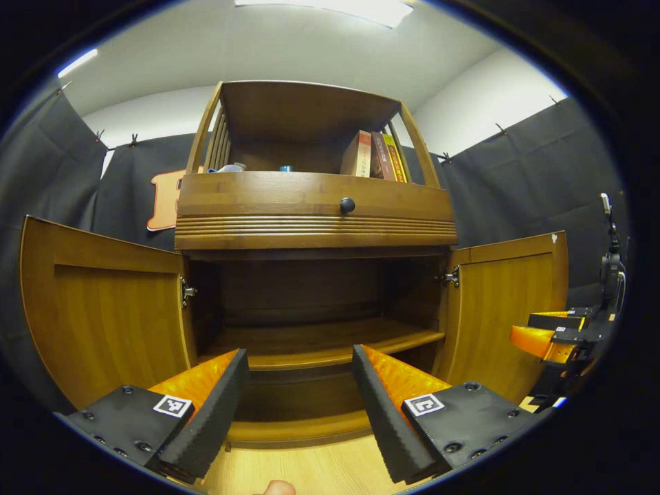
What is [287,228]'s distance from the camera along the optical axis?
13.25 inches

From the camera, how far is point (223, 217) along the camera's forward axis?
0.309 meters

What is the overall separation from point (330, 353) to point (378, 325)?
25.6 centimetres

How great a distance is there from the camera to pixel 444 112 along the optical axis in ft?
5.203

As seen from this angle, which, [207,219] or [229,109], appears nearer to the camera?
[207,219]

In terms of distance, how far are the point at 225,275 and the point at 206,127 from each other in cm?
48.4

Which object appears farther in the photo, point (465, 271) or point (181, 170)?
point (181, 170)

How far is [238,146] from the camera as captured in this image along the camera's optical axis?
729mm

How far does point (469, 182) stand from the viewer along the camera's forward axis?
1.086 meters

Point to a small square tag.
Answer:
(172, 405)

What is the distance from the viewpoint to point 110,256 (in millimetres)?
126

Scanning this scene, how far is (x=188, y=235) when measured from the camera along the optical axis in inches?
11.27

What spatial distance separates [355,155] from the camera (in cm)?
62.5

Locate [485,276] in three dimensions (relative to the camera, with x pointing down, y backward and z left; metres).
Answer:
(0.062, -0.351, -0.310)

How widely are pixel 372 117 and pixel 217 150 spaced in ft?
1.833

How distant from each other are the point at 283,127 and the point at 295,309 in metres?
0.738

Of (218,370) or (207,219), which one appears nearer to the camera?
(218,370)

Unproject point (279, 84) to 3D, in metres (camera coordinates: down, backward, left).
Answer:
(-0.578, -0.490, 0.129)
